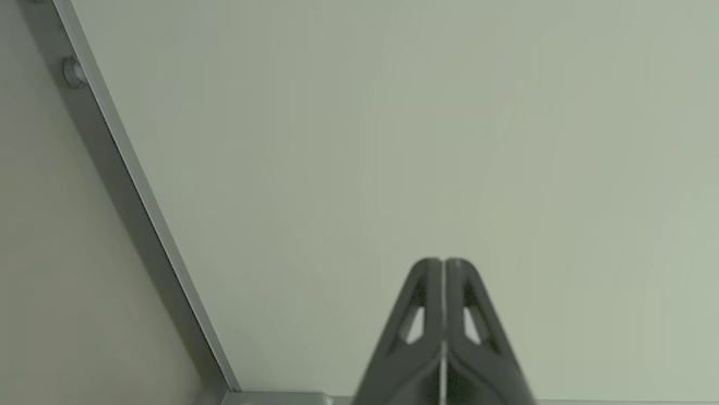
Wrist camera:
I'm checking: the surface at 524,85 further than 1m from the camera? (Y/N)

N.

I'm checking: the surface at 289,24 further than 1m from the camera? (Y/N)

N.

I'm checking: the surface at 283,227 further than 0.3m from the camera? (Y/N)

Y.

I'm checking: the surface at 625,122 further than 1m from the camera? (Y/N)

N.

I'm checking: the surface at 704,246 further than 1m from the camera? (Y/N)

N.

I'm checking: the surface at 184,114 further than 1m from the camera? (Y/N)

N.

